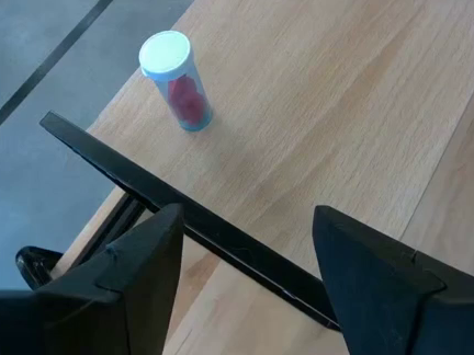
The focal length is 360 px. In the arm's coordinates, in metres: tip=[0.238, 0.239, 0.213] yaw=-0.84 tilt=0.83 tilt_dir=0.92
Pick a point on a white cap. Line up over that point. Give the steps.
White cap: pixel (166, 57)
Where the gripper would land: (270, 254)
Offset right in the image ≈ -0.041 m
Offset up in the image ≈ 0.088 m
Image right, in the arm's axes = (cos(yaw), sin(yaw)) = (cos(-0.84), sin(-0.84)) = (0.667, -0.745)
Image up, in the arm's axes = (-sin(yaw), cos(yaw)) = (0.745, 0.667)
Move = offset right × image right + offset up × image up = -0.041 × (0.667, -0.745) + 0.088 × (0.745, 0.667) = (0.038, 0.089) m
New position = tip + move = (0.238, 0.239) + (0.038, 0.089) = (0.276, 0.328) m
Distance to move = √(0.038² + 0.089²) = 0.097 m
Lined up before moving (within 0.02 m)? 0.097 ≥ 0.02, so no
